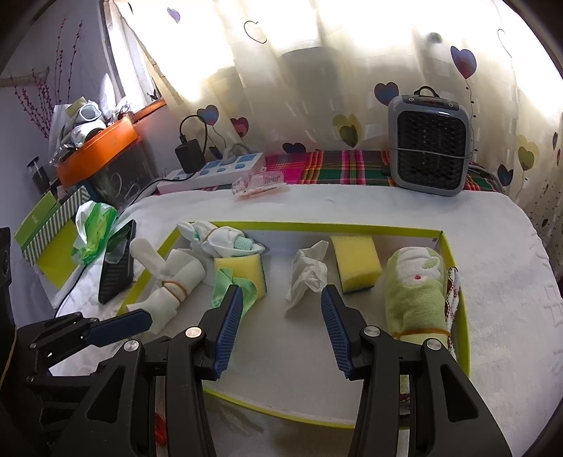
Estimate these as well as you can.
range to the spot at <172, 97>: 369 mm
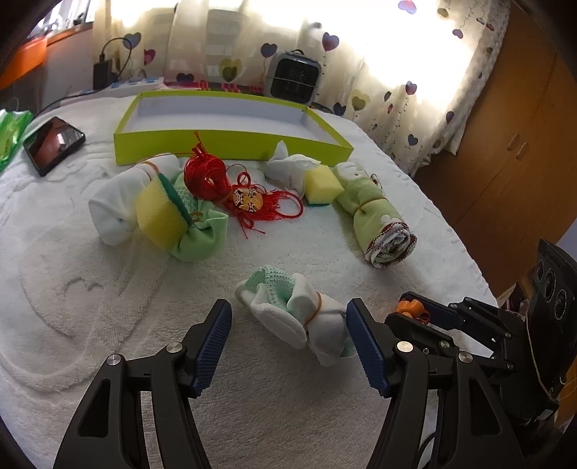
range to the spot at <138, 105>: 206 mm
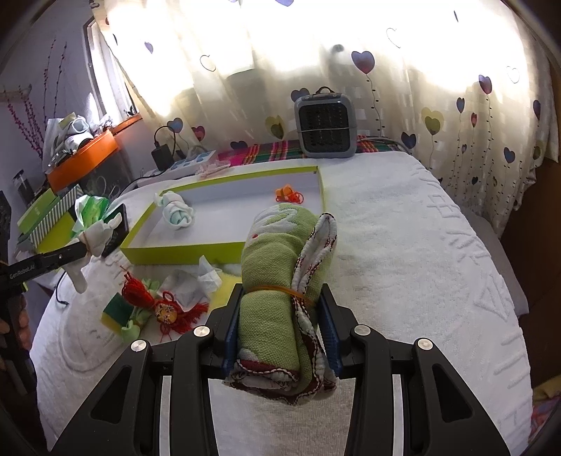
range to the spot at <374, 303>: 170 mm
